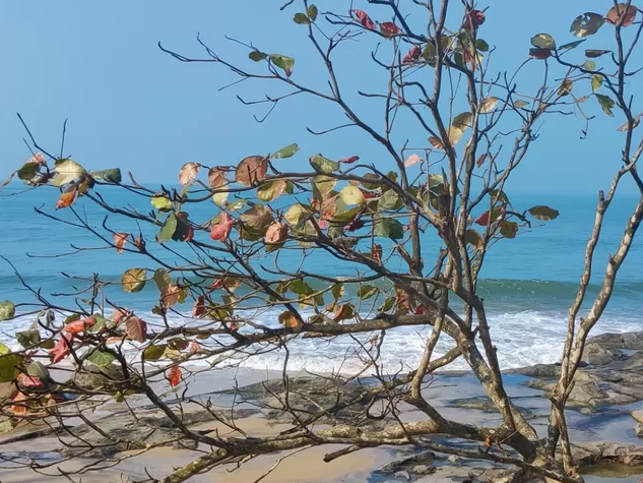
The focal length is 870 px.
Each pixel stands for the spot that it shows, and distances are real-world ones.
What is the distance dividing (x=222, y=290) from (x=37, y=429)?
5940mm

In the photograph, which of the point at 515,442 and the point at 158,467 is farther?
the point at 158,467

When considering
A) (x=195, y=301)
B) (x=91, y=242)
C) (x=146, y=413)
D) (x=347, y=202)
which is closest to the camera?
(x=347, y=202)

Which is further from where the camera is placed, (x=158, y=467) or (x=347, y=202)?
(x=158, y=467)

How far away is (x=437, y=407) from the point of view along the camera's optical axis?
9065 mm

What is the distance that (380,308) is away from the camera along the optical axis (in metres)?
2.99

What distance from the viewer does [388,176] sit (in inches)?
104

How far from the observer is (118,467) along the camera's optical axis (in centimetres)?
745

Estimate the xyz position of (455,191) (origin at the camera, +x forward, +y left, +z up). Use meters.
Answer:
(2.46, -0.38, 0.14)

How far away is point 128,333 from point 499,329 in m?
14.5

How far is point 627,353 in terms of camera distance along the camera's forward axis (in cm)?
1303

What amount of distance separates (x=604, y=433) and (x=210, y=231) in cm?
683

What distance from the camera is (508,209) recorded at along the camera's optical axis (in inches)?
120

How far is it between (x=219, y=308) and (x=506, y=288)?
20.6 m

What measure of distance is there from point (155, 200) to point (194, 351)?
1.43 ft

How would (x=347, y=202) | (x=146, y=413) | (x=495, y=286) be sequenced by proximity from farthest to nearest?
(x=495, y=286), (x=146, y=413), (x=347, y=202)

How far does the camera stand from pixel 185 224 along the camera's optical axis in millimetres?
1975

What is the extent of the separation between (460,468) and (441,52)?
5.06 m

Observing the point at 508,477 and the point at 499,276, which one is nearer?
the point at 508,477

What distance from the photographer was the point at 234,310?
2.47 metres

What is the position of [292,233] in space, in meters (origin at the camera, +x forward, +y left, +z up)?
(2.10, 0.07, 0.02)

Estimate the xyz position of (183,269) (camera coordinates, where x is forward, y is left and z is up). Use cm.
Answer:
(215, 33, -7)

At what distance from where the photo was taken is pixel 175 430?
228 cm
